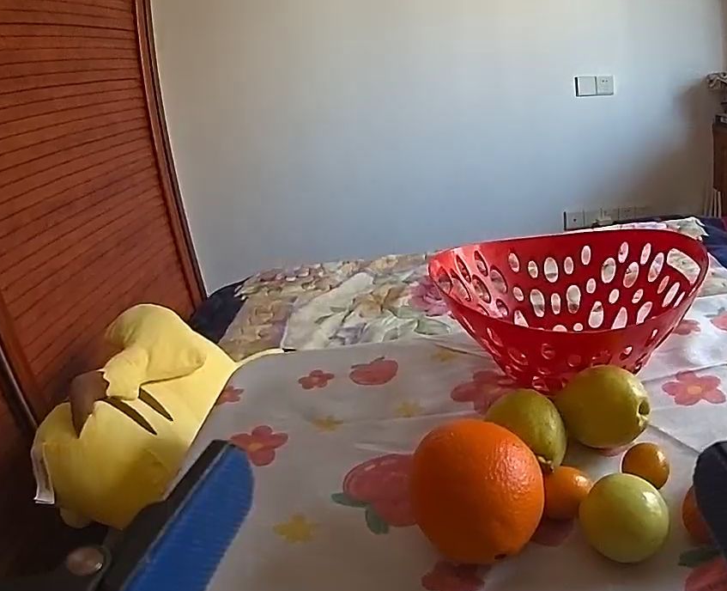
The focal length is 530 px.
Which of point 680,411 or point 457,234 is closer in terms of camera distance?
point 680,411

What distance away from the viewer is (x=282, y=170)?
224.9 cm

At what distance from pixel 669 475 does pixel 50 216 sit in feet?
3.219

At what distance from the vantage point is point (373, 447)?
408 mm

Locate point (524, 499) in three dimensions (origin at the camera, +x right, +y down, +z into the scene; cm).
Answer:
(8.2, 10.9, 25.6)

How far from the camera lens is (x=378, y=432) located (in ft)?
1.393

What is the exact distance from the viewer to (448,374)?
485 mm

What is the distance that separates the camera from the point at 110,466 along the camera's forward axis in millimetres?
557

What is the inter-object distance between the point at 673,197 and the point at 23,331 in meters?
2.442

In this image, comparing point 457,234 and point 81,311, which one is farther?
point 457,234

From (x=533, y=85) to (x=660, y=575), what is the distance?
2.105 meters

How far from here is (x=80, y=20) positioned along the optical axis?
2.891 ft

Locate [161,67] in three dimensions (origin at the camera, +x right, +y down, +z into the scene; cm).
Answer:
(-95.6, -99.9, 210.9)

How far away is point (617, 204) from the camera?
7.026 feet

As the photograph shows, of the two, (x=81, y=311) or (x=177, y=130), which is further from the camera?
(x=177, y=130)

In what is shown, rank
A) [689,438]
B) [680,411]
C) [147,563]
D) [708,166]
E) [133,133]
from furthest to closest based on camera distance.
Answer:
[708,166] → [133,133] → [680,411] → [689,438] → [147,563]

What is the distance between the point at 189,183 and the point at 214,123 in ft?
0.990

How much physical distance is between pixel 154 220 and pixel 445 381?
0.990 meters

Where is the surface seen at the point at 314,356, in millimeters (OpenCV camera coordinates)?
(-54, 65, 568)

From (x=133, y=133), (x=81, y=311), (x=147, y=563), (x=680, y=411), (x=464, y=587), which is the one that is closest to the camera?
(x=147, y=563)

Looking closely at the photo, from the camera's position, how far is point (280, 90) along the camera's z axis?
6.922 feet

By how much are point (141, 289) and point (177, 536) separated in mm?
1156

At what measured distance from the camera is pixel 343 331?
1207 mm
